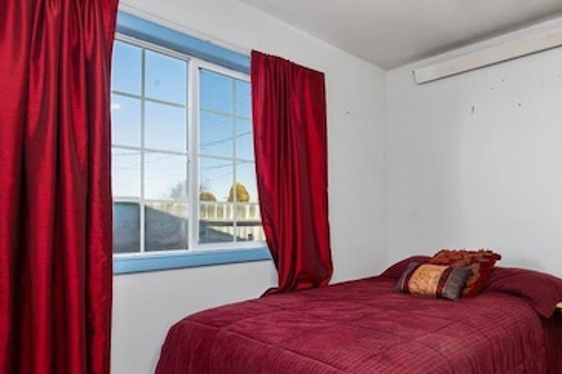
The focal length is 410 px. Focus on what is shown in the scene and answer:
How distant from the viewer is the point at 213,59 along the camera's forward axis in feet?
8.38

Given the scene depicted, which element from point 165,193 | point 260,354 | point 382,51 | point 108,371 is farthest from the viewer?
point 382,51

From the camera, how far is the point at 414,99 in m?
3.39

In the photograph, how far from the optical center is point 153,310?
7.04 feet

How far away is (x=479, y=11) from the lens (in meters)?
2.56

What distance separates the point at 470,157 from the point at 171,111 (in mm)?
2093

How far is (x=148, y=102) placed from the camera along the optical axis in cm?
240

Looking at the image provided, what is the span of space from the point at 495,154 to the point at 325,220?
1320 millimetres

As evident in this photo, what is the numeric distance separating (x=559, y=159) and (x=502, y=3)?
41.0 inches

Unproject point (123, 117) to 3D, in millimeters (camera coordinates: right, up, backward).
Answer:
(-783, 340, -2304)

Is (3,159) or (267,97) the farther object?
(267,97)

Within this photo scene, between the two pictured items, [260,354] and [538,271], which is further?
[538,271]

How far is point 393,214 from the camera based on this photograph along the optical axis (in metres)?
3.49

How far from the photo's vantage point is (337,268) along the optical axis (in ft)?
10.2

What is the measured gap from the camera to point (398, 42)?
3087 mm

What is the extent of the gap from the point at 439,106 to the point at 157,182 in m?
2.18

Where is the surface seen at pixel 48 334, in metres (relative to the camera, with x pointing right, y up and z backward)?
(-0.87, -0.57, -1.66)

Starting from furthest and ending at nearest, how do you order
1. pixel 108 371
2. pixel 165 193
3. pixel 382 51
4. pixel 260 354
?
pixel 382 51, pixel 165 193, pixel 108 371, pixel 260 354

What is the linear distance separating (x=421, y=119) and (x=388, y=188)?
651 mm

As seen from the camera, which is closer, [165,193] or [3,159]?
[3,159]

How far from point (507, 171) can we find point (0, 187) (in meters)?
2.83

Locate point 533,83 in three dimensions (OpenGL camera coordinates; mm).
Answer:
(1717, 698, -2619)

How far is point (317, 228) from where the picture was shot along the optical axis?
2855 millimetres
